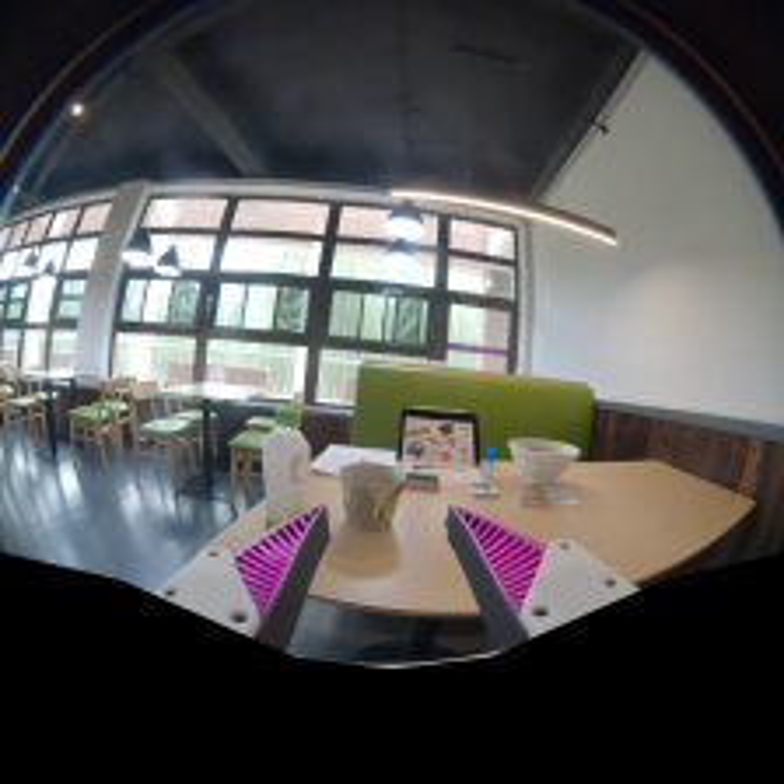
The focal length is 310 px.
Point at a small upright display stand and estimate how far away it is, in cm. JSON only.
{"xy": [439, 442], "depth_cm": 90.7}
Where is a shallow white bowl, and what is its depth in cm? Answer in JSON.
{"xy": [544, 456], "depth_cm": 63.4}
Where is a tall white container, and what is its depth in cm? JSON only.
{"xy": [285, 467], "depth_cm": 33.6}
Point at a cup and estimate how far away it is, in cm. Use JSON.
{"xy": [369, 495], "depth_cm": 43.8}
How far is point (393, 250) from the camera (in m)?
2.618
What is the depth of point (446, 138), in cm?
224.3
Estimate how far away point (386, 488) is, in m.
0.441
